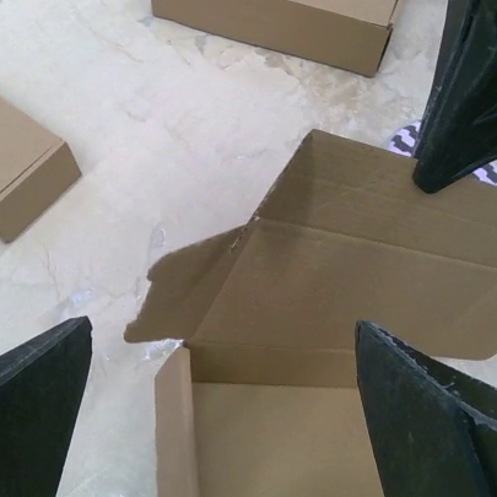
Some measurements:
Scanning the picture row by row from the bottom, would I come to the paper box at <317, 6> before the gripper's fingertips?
No.

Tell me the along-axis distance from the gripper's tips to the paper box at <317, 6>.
The forward distance from the fingertips along the approach axis to the paper box at <317, 6> is 40.1 cm.

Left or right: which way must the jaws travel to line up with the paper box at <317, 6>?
The paper box at <317, 6> is positioned to the gripper's right.

